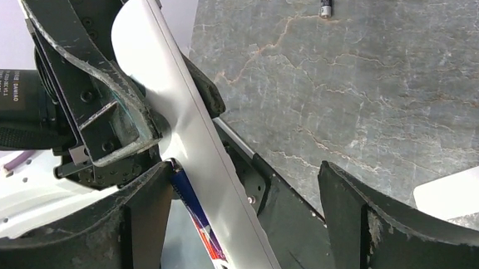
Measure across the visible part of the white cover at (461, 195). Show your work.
Actual size ≈ 2.8 cm
Edge pixels: (454, 173), (467, 215)
Apparent size = √((467 − 454)² + (215 − 173)²) = 44 px
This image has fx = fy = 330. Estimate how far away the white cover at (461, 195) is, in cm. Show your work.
Depth = focal length × actual size / apparent size = 330 × 2.8 / 44 = 21.0 cm
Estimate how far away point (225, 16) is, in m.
0.500
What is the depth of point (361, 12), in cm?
29.1
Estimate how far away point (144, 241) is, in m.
0.105
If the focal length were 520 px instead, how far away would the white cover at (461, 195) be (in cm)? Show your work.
Depth = focal length × actual size / apparent size = 520 × 2.8 / 44 = 33.1 cm
